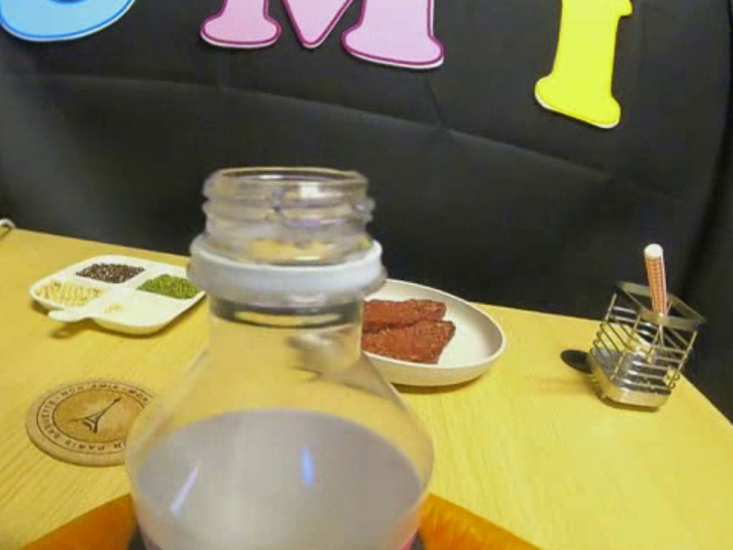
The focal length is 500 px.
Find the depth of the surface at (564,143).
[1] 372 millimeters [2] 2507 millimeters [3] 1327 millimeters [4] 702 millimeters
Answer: [4]
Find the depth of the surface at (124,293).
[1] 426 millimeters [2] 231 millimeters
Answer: [1]
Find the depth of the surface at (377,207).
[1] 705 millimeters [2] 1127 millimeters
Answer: [1]
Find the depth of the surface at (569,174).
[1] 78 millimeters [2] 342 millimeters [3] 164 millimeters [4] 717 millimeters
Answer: [4]
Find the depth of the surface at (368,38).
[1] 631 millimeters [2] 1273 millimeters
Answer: [1]
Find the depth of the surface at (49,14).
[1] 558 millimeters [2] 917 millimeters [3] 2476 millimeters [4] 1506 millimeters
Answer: [1]
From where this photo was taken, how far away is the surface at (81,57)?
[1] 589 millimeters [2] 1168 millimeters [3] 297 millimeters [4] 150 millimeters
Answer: [1]
